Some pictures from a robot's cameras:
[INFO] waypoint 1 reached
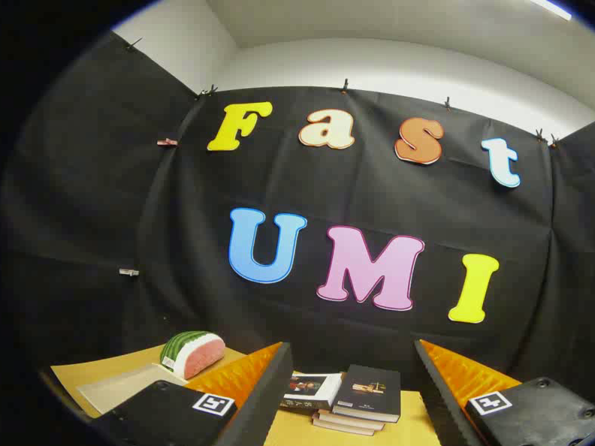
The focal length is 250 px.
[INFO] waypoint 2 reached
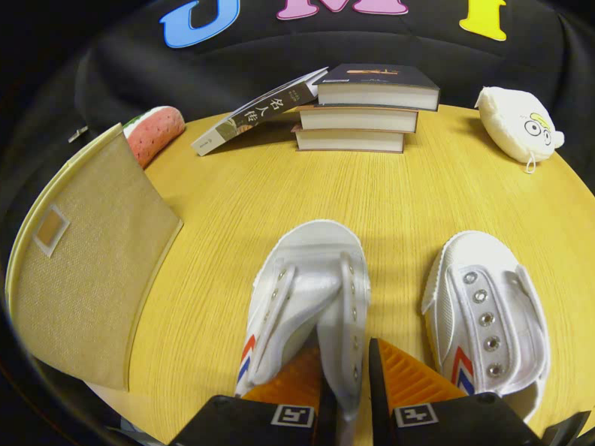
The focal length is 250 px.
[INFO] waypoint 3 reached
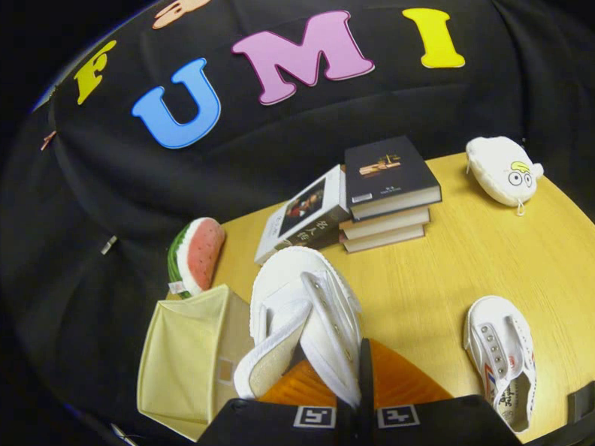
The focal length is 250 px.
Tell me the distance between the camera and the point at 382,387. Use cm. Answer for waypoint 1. roughly 47.3 cm
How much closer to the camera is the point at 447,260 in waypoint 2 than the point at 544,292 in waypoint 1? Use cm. 43.2 cm
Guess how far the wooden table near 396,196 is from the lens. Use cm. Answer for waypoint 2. roughly 26.9 cm
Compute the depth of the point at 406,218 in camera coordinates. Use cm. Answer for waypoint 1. roughly 83.2 cm
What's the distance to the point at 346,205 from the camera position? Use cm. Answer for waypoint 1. roughly 90.2 cm
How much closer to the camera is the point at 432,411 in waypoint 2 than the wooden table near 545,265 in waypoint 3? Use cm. 19.7 cm
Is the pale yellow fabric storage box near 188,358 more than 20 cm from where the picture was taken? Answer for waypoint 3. yes
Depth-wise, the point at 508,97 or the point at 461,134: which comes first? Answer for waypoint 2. the point at 508,97
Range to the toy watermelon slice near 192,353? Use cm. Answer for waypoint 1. roughly 59.8 cm
